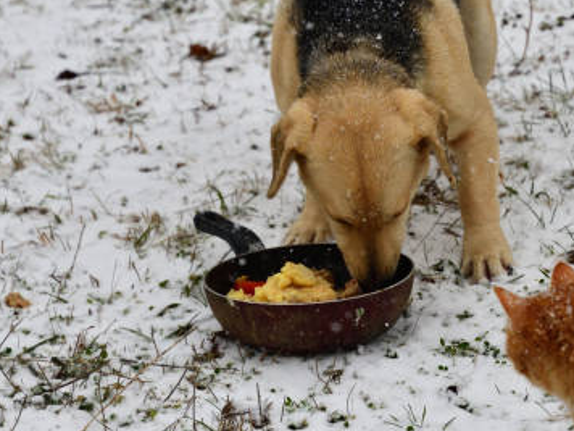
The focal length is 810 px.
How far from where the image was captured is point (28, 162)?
19.0 feet

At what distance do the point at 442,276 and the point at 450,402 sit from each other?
3.66ft

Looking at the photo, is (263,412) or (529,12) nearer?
(263,412)

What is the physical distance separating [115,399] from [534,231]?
7.77 feet

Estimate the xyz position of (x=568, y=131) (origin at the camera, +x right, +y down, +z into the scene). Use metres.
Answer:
(1.81, -0.54, 5.11)

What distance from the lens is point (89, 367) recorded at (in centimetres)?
374

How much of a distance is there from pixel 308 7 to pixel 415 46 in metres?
0.68

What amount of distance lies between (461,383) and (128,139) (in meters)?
3.50

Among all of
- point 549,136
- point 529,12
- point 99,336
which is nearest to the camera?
point 99,336

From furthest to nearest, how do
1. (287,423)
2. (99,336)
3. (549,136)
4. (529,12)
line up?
(529,12) > (549,136) > (99,336) > (287,423)

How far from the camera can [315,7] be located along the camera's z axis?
14.2 feet

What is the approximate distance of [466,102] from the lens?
4180 mm

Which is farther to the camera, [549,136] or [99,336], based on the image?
[549,136]

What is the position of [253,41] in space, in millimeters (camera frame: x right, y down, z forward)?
(-285, -1520, 7150)

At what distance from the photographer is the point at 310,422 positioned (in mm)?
3218

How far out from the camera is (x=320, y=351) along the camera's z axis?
361 centimetres

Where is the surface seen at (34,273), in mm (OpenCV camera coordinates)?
(-1376, 318, 4617)

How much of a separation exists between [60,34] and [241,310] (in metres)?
5.12

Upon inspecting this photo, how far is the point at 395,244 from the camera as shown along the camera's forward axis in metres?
3.58

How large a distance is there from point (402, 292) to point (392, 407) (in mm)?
517

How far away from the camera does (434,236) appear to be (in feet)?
15.2

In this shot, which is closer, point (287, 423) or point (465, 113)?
point (287, 423)

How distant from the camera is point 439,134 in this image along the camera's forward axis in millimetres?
3700
